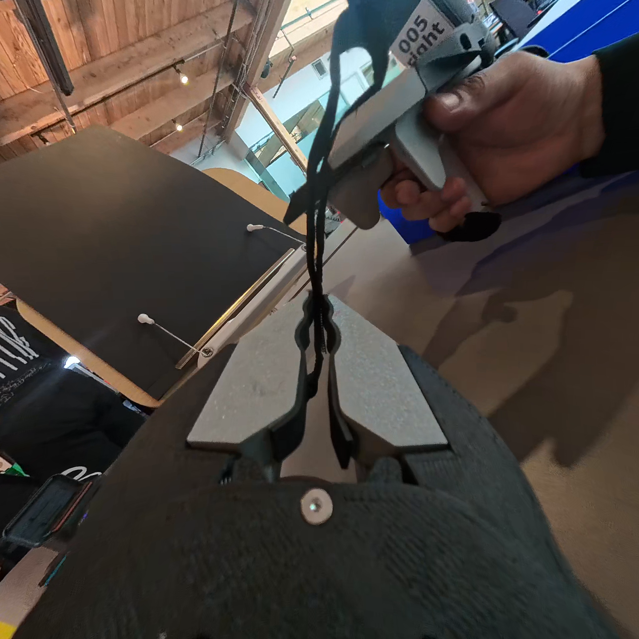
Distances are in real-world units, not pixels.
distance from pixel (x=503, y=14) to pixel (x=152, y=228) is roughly three hundred thirty-eight centimetres
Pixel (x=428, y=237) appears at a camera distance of thirty-six centimetres.
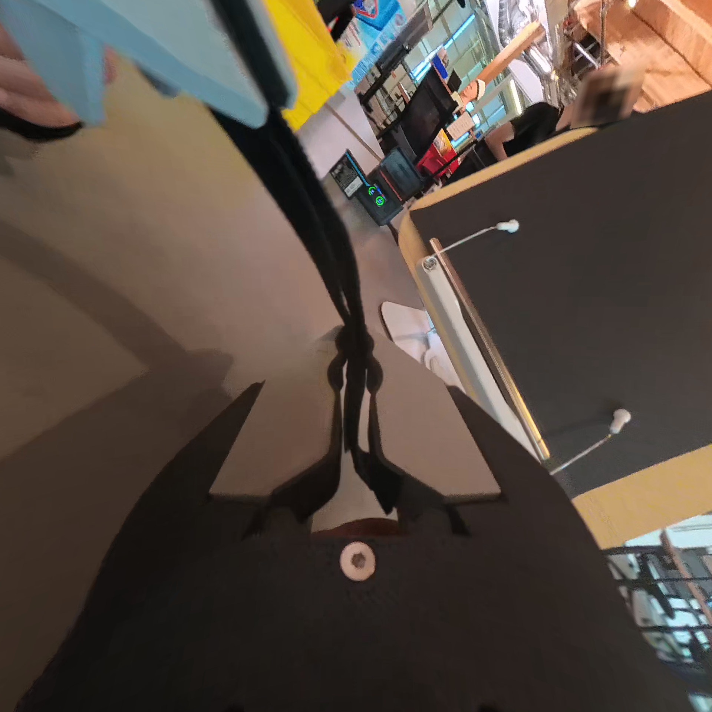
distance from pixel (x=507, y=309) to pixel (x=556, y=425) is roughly eleven centimetres
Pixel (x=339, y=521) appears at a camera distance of nineteen centimetres.
